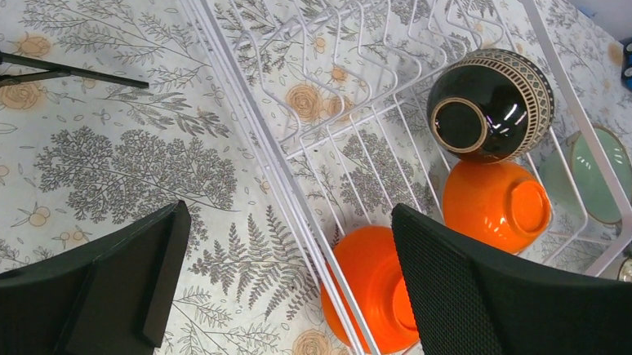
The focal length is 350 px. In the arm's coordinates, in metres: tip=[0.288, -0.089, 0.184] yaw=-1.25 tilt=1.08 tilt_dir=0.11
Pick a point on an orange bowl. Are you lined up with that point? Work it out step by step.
Orange bowl: pixel (496, 207)
Where the gripper would land if lowered vertically: (215, 213)
Gap right in the picture ≈ 0.256 m
Gap up in the picture ≈ 0.008 m
Picture right, in the arm's axes = (cos(yaw), sin(yaw)) = (cos(-1.25), sin(-1.25)) = (0.315, -0.949)
Picture up, in the arm's axes = (-sin(yaw), cos(yaw)) = (0.949, 0.315)
Move = gap right * picture right + gap up * picture up = 0.256 * (0.315, -0.949) + 0.008 * (0.949, 0.315) = (0.088, -0.240) m
Goal = tip + move = (0.288, -0.089) + (0.088, -0.240) = (0.376, -0.329) m
Distance to move = sqrt(0.088^2 + (-0.240)^2) = 0.256 m
Lined up (within 0.02 m)? 0.256 >= 0.02, so no
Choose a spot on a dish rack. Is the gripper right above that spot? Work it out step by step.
Dish rack: pixel (333, 38)
Where the gripper would land if lowered vertically: (215, 213)
Gap right in the picture ≈ 0.118 m
Gap up in the picture ≈ 0.190 m
Picture right, in the arm's axes = (cos(yaw), sin(yaw)) = (cos(-1.25), sin(-1.25)) = (0.315, -0.949)
Picture up, in the arm's axes = (-sin(yaw), cos(yaw)) = (0.949, 0.315)
Move = gap right * picture right + gap up * picture up = 0.118 * (0.315, -0.949) + 0.190 * (0.949, 0.315) = (0.217, -0.052) m
Goal = tip + move = (0.288, -0.089) + (0.217, -0.052) = (0.505, -0.141) m
Distance to move = sqrt(0.217^2 + (-0.052)^2) = 0.223 m
Lined up (within 0.02 m)? 0.223 >= 0.02, so no
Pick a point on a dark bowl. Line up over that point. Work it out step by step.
Dark bowl: pixel (489, 106)
Where the gripper would land if lowered vertically: (215, 213)
Gap right in the picture ≈ 0.210 m
Gap up in the picture ≈ 0.093 m
Picture right, in the arm's axes = (cos(yaw), sin(yaw)) = (cos(-1.25), sin(-1.25)) = (0.315, -0.949)
Picture up, in the arm's axes = (-sin(yaw), cos(yaw)) = (0.949, 0.315)
Move = gap right * picture right + gap up * picture up = 0.210 * (0.315, -0.949) + 0.093 * (0.949, 0.315) = (0.154, -0.170) m
Goal = tip + move = (0.288, -0.089) + (0.154, -0.170) = (0.442, -0.259) m
Distance to move = sqrt(0.154^2 + (-0.170)^2) = 0.229 m
Lined up before moving (within 0.02 m)? 0.229 >= 0.02, so no
